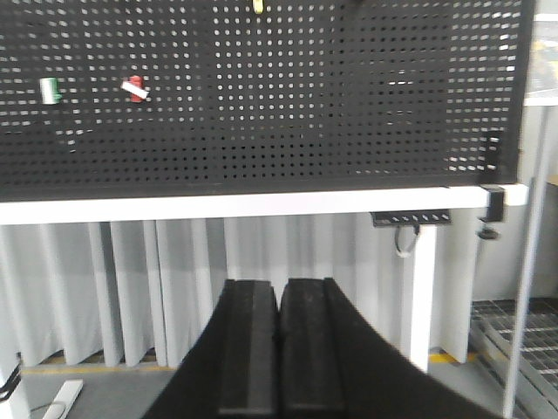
I need the actual distance from the point at (405, 48) to the red switch at pixel (134, 90), not the on-screen one. Use inches.
16.6 inches
Is the point at (70, 276) more distant from the camera than 79 inches? Reply YES or NO.
NO
Give me the depth of the red switch at pixel (134, 90). Use inches.
25.8 inches
Quick one: depth of the point at (211, 370) in inches?
3.0 inches
Judging from the image, how far is the point at (379, 276) from the point at (70, 276) in inches?
42.1 inches
Estimate the distance between the camera and the point at (316, 242). Use inches.
57.9 inches
